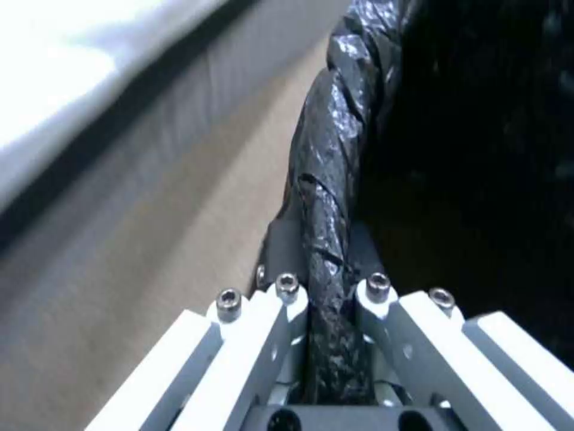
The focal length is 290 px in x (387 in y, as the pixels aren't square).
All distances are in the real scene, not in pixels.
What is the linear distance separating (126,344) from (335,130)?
0.440 metres

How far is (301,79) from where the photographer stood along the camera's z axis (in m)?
0.818

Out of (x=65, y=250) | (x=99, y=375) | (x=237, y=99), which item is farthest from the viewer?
(x=237, y=99)

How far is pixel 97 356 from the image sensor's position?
420 millimetres

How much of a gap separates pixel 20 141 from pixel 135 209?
1.116 feet

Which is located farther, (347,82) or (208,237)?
(208,237)

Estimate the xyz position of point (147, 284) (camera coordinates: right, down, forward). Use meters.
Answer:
(-0.238, 0.088, 0.486)

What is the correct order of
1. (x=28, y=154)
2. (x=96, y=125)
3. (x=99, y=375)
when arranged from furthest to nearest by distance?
(x=99, y=375) > (x=96, y=125) > (x=28, y=154)

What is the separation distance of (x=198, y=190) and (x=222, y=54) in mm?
220

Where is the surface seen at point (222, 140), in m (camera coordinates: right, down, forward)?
(-0.153, -0.128, 0.674)

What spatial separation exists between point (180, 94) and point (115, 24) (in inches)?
11.26

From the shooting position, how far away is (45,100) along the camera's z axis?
0.790ft

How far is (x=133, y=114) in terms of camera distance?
39.9 centimetres

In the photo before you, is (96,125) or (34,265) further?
(34,265)

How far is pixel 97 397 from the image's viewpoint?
1.301ft

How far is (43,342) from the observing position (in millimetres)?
419

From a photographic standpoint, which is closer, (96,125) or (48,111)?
(48,111)

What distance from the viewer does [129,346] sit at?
43.3 cm

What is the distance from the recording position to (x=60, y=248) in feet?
1.481

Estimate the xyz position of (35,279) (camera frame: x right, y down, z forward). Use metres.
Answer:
(-0.383, 0.073, 0.432)

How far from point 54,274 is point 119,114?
24.9cm

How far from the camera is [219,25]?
535 millimetres

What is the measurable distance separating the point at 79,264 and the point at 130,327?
13.4 centimetres
